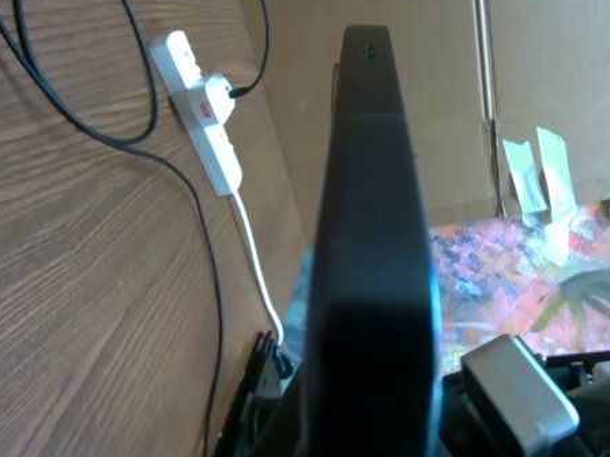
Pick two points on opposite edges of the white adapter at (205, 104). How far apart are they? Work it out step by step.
Actual size: about 20.3 cm
Endpoints: (173, 31), (240, 180)
Size in the image = sqrt((240 - 173)^2 + (180 - 31)^2) = 163 px
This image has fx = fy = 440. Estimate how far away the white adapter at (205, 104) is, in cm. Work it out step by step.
Distance = focal length * actual size / size in the image = 440 * 20.3 / 163 = 54.8 cm
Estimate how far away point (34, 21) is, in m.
0.332
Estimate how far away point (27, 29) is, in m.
0.324
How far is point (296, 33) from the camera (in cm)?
86.4
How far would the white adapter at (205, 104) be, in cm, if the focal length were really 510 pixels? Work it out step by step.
Distance = focal length * actual size / size in the image = 510 * 20.3 / 163 = 63.5 cm
